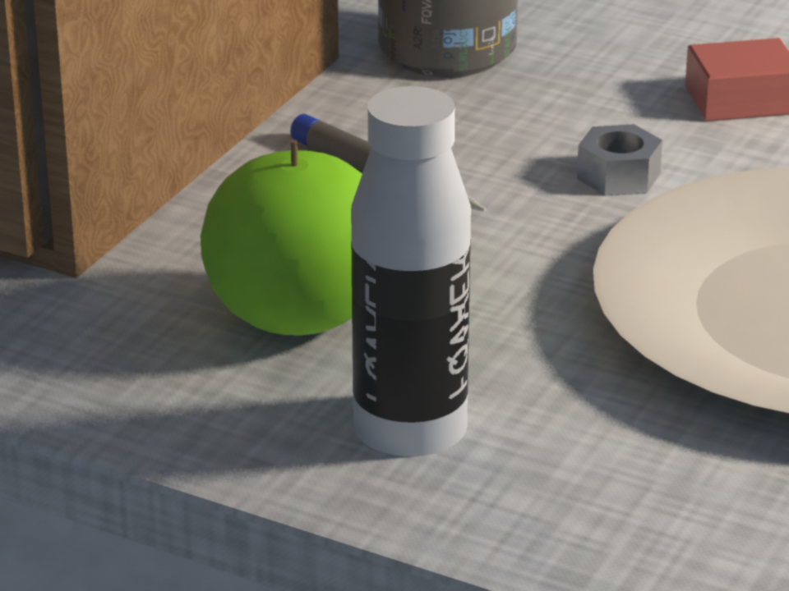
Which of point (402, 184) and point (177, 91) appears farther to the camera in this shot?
point (177, 91)

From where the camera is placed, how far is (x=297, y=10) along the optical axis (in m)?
1.15

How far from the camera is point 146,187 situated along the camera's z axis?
1065 mm

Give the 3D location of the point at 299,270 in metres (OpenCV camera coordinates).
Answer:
(-0.036, -0.009, 0.952)

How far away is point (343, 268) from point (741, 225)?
0.19 m

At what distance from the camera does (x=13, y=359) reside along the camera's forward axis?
0.98 meters

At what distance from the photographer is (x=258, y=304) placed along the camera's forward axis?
963 mm

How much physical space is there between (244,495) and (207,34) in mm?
256

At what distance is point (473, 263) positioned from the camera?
1.04 meters

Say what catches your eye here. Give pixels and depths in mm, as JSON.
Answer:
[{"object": "block", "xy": [739, 79], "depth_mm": 1138}, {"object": "bottle", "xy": [410, 278], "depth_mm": 883}]

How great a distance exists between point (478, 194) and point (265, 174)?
150 mm

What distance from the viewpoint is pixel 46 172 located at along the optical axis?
1022 mm

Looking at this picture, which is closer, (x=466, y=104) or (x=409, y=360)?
(x=409, y=360)

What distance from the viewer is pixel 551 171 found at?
3.633 ft

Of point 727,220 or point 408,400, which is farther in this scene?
point 727,220

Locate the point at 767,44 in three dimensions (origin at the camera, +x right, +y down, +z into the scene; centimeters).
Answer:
(17.1, -11.5, 116.3)

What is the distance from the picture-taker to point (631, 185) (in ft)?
3.57

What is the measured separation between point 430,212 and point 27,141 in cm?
20.4
